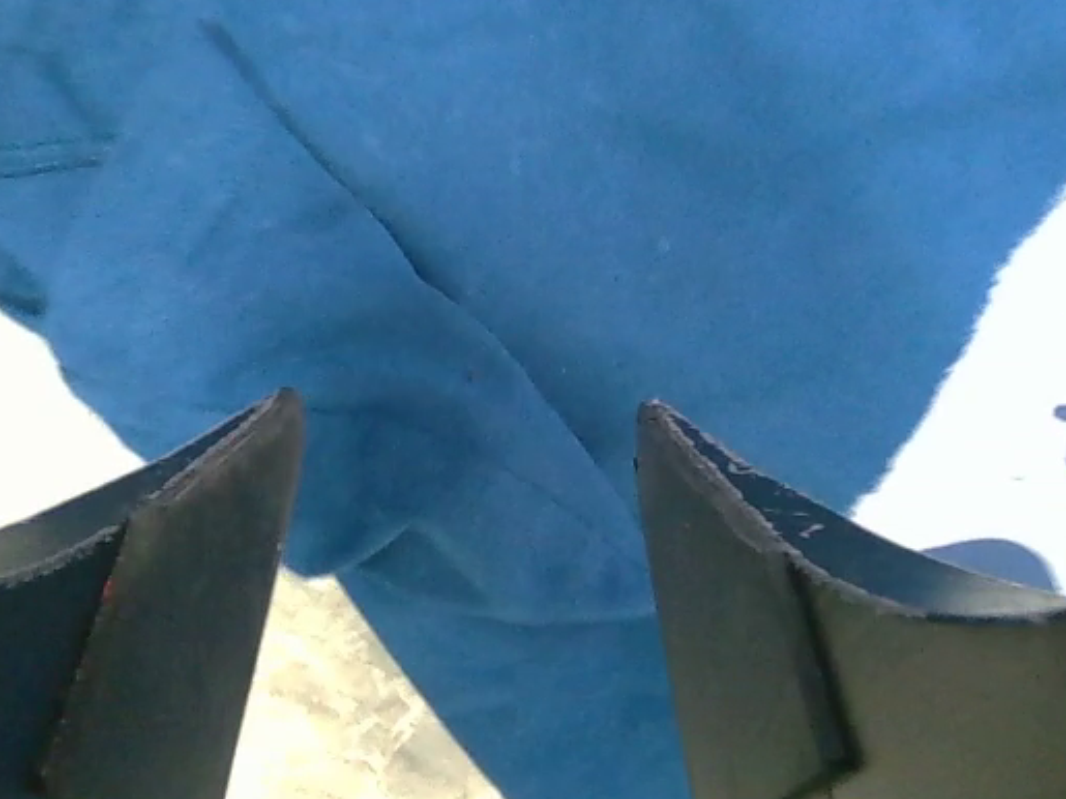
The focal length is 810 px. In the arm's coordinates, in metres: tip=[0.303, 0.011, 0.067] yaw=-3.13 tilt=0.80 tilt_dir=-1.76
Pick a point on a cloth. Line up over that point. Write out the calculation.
Cloth: pixel (485, 135)
Spot straight below the gripper: (443, 386)
Error right in the image ≈ 0.012 m
Error up in the image ≈ 0.057 m
Image right, in the arm's axes = (cos(yaw), sin(yaw)) = (cos(-3.13), sin(-3.13)) = (-1.000, -0.012)
Image up, in the arm's axes = (-sin(yaw), cos(yaw)) = (0.012, -1.000)
Move = error right × image right + error up × image up = 0.012 × (-1.000, -0.012) + 0.057 × (0.012, -1.000) = (-0.011, -0.057) m
Target = tip + move = (0.303, 0.011) + (-0.011, -0.057) = (0.292, -0.046) m
Length of the move = √((-0.011)² + (-0.057)²) = 0.058 m
Lined up before moving (within 0.02 m)? 0.058 ≥ 0.02, so no
